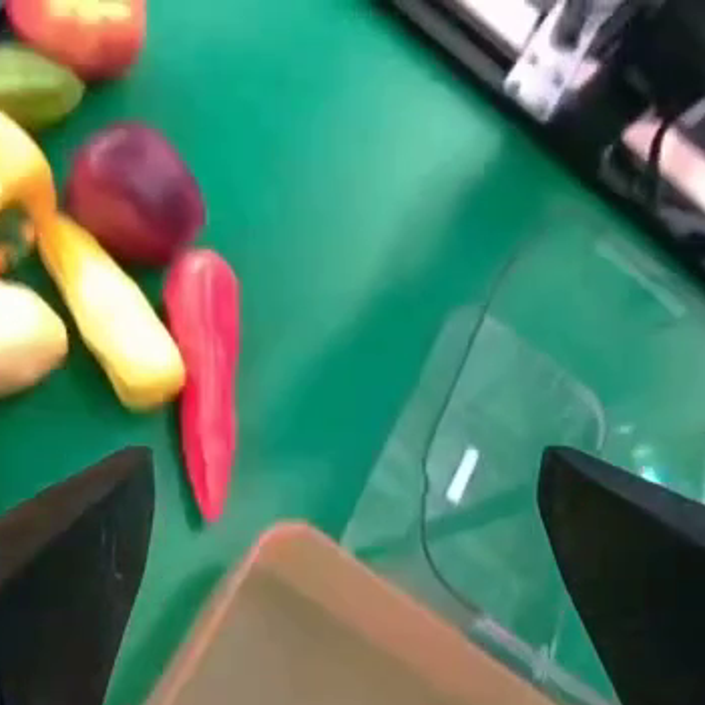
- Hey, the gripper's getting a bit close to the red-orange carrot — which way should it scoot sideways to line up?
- left
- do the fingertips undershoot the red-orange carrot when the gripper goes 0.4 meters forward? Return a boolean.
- false
